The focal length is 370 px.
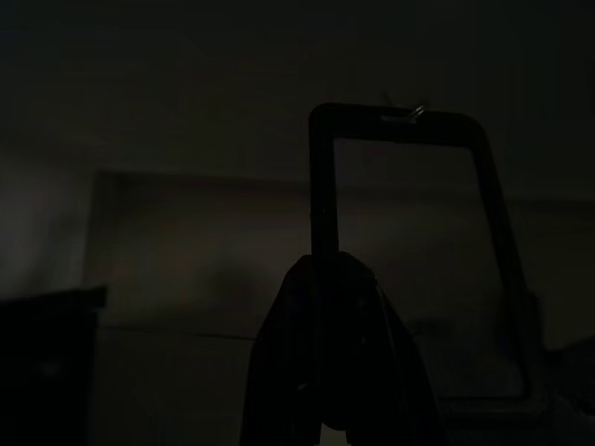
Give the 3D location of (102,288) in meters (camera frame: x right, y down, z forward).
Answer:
(-0.365, 0.123, 0.692)

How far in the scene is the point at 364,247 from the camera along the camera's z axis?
116 millimetres

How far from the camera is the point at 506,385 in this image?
0.103m

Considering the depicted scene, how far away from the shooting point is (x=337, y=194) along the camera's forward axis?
12.0 centimetres

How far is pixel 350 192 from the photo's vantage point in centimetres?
12.1

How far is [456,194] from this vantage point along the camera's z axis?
0.125 metres

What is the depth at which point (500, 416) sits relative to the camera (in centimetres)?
9.8

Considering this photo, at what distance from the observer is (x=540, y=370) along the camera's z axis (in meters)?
0.106

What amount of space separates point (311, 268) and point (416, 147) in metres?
0.067

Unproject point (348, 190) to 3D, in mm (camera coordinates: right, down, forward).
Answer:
(17, -11, 121)

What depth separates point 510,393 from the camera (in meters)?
0.102

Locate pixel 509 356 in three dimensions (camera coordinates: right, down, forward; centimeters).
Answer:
(6.2, 3.9, 10.7)

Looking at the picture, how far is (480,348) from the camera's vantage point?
10.7 centimetres
